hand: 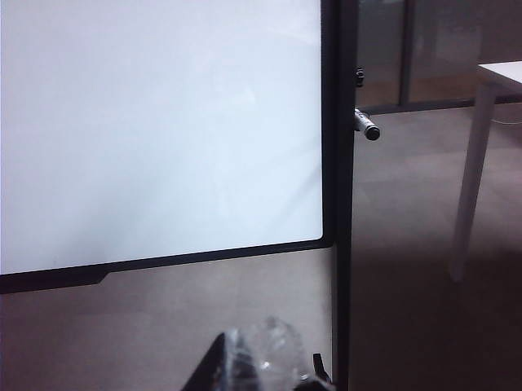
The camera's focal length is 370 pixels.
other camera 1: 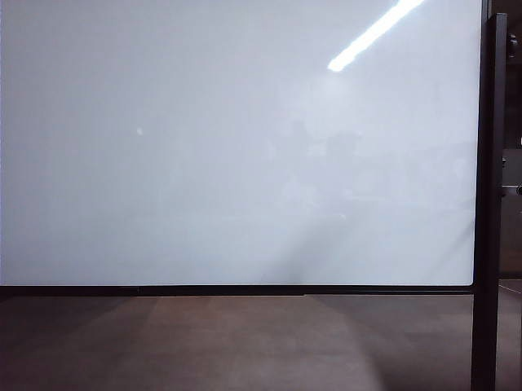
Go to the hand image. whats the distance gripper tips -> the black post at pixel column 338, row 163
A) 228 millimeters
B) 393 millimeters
B) 393 millimeters

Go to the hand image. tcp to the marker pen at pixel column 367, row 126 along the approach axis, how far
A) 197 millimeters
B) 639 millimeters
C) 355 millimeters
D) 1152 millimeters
C) 355 millimeters

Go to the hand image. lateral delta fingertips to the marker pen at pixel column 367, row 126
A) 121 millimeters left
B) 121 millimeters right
B) 121 millimeters right

